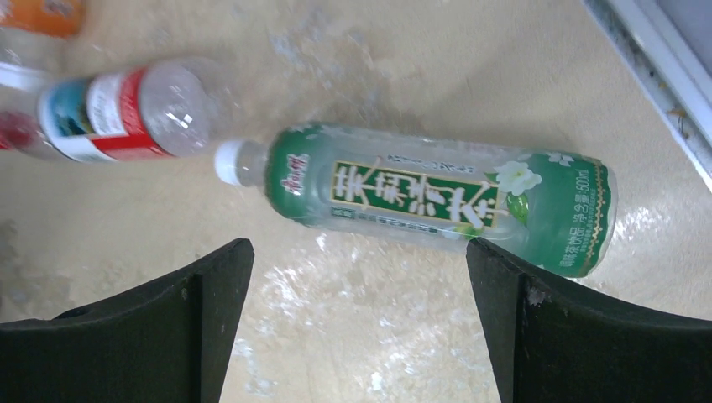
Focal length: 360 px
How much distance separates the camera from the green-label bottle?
0.180 metres
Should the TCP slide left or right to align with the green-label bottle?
right
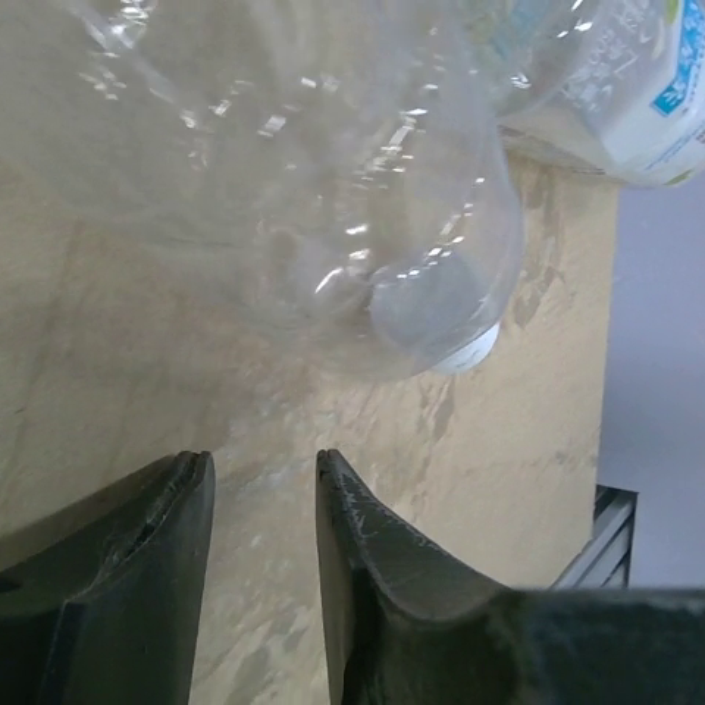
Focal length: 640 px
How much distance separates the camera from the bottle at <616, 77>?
0.158 metres
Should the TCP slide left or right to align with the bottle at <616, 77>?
right
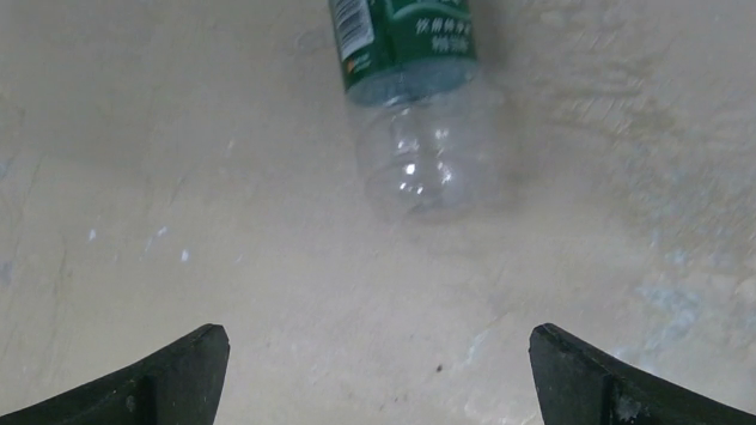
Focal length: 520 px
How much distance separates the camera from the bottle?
0.219 metres
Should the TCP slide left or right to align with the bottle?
right
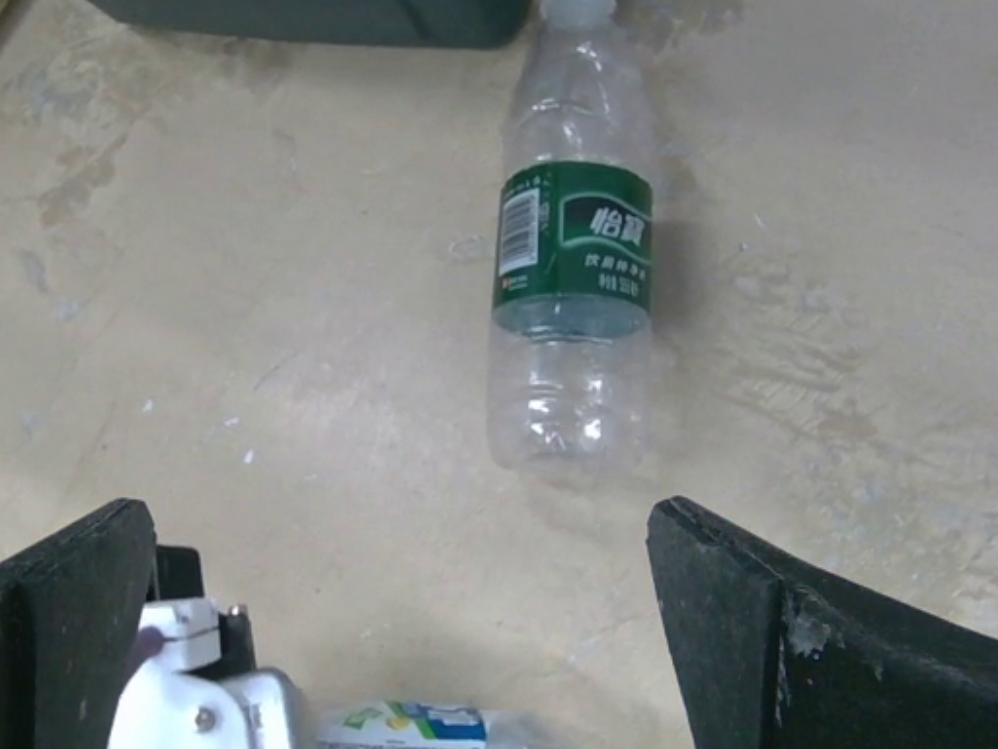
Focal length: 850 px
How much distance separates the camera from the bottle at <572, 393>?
0.321 metres
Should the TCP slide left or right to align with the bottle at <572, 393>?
right
